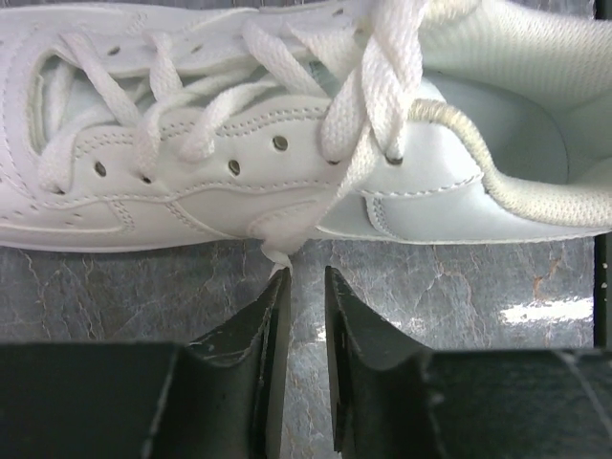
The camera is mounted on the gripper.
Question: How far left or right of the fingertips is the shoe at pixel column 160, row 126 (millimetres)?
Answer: 35 millimeters to the left

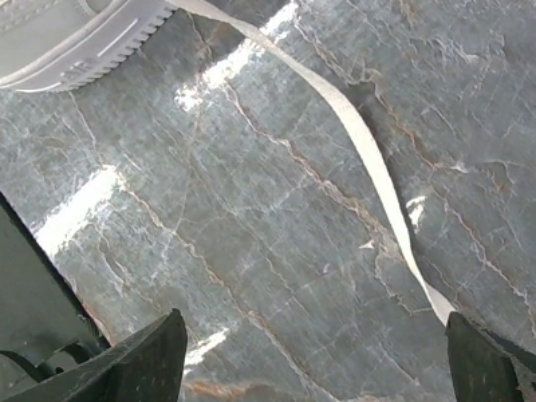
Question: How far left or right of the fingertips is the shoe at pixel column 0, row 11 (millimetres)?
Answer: 91 millimeters to the left

